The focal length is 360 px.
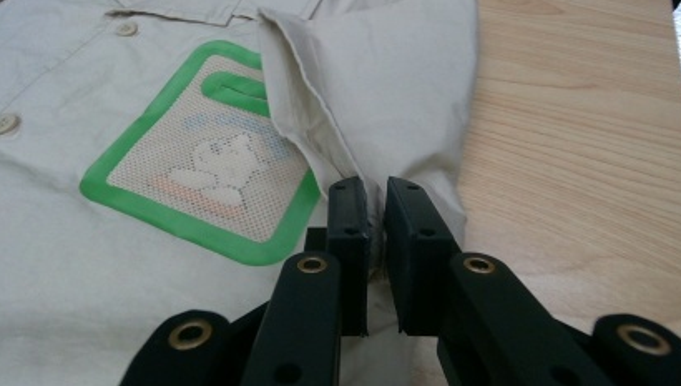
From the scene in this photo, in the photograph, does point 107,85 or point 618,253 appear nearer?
point 618,253

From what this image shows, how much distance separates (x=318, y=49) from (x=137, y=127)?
90mm

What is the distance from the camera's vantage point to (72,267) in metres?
0.123

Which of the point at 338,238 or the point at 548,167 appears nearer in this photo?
the point at 338,238

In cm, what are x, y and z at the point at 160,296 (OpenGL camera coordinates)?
(-5.9, -3.4, -11.7)

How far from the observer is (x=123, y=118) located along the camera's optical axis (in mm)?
158

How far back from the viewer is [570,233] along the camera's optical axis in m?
0.137

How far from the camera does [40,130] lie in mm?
153

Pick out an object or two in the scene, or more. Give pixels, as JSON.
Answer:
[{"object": "green-framed mesh pocket", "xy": [210, 172]}]

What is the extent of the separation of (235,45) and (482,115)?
0.128m

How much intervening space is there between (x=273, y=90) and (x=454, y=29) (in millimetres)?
94

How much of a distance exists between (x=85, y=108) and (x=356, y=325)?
0.159 metres

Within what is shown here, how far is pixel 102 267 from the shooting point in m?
0.122

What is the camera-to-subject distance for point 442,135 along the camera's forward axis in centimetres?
13.6

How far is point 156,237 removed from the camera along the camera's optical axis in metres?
0.128

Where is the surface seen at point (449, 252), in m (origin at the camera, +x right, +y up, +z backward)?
(0.022, -0.012, -0.075)

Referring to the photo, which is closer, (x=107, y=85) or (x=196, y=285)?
(x=196, y=285)

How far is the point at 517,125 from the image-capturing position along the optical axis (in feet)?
0.542
